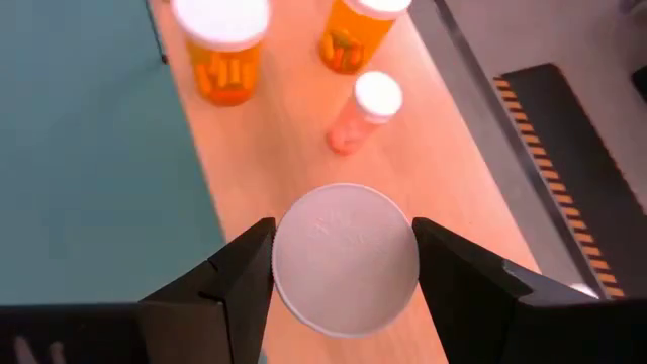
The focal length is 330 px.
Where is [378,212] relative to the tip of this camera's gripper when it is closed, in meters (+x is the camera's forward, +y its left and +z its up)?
(-0.013, -0.006, 0.009)

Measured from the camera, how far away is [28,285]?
27.9 centimetres

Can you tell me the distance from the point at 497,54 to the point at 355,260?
1.950m

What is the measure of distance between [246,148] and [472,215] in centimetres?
16.3

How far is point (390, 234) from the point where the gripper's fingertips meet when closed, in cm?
1.7

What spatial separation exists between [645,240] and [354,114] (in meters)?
2.044

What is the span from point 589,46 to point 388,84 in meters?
2.406

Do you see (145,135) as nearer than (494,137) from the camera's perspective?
Yes

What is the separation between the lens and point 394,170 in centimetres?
22.8

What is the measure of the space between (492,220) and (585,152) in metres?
1.823

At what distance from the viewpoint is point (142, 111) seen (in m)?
0.344

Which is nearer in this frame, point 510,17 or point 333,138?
point 333,138

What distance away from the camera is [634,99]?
5.999ft

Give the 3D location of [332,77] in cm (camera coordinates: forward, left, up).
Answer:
(23.9, -0.8, 7.6)

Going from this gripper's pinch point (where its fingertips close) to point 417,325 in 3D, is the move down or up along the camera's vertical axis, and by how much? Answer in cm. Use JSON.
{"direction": "down", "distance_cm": 6.9}

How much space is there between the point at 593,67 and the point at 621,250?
103.7 cm

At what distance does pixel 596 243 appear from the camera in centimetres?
146.0

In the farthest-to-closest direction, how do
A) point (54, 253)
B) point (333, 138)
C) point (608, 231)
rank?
point (608, 231) > point (54, 253) > point (333, 138)

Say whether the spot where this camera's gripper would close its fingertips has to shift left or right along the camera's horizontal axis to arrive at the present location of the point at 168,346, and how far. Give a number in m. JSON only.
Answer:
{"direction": "left", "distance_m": 0.030}

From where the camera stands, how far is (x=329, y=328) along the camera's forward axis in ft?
0.297

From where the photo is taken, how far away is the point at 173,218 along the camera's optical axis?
0.322 metres

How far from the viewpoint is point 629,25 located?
2041 millimetres

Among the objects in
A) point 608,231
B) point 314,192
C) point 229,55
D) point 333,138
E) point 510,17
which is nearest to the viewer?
point 314,192

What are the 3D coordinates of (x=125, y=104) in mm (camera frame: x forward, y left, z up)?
(342, 205, 81)

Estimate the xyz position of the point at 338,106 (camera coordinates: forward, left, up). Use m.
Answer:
(0.233, -0.012, 0.053)

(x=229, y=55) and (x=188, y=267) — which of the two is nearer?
(x=229, y=55)

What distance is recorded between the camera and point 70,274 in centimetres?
28.8
